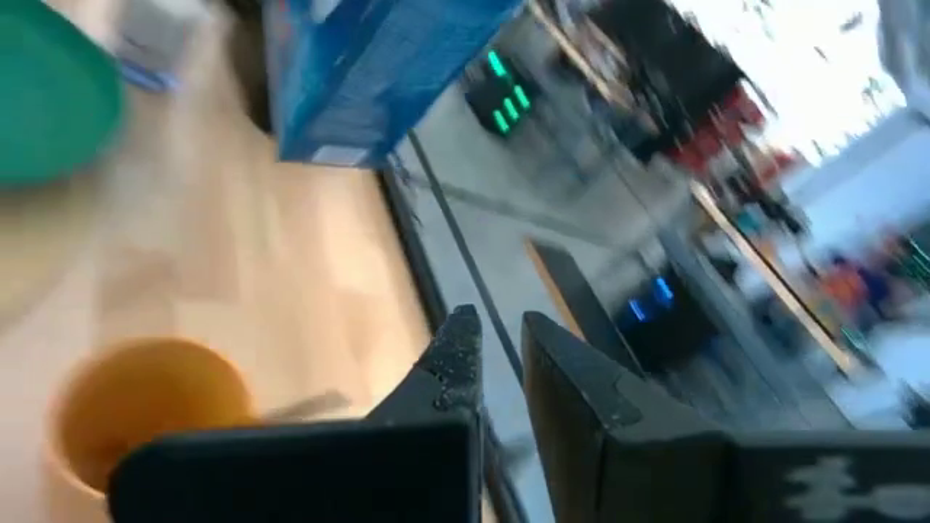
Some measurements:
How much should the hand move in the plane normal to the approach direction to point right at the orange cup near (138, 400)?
left by 17.6 centimeters, down by 9.6 centimeters
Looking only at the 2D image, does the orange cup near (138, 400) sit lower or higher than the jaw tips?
lower
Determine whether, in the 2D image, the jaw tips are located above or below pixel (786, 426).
above
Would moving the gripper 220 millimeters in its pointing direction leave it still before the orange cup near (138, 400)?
no
